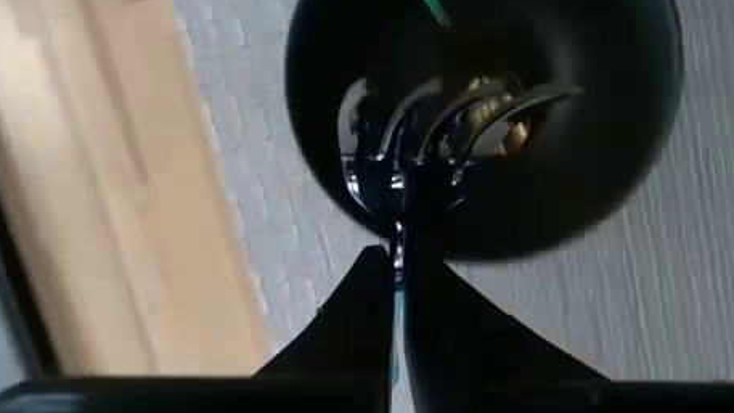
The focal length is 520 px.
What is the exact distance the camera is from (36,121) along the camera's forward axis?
1.196 feet

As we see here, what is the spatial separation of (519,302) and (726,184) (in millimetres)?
118

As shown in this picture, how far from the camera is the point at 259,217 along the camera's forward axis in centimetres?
33.2

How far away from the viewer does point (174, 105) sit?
1.070 feet

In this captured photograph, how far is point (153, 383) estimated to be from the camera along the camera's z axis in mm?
35

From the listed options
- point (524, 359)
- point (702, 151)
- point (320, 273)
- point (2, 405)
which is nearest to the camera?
point (2, 405)

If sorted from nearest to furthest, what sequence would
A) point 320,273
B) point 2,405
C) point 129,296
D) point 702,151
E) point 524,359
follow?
point 2,405 → point 524,359 → point 702,151 → point 320,273 → point 129,296

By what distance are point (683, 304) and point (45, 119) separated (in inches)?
16.48

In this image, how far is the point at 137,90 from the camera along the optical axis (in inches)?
13.05

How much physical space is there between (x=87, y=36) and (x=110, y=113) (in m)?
0.052

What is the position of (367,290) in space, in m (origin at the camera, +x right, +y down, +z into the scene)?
(0.000, 0.013, 0.083)

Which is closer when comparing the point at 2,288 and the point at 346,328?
the point at 346,328

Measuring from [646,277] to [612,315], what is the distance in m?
0.028

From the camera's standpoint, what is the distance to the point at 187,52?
0.313 meters

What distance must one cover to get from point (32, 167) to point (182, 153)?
135 millimetres

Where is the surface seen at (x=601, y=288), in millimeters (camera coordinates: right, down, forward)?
(126, 44, 283)

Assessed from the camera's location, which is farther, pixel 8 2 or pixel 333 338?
pixel 8 2

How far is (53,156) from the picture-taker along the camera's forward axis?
1.208 feet

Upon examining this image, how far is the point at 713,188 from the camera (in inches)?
9.94

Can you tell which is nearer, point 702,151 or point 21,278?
point 702,151

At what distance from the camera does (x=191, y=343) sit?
381mm

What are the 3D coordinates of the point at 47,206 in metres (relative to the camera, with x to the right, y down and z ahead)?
(-0.240, 0.000, 0.384)

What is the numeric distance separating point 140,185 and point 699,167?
331 mm
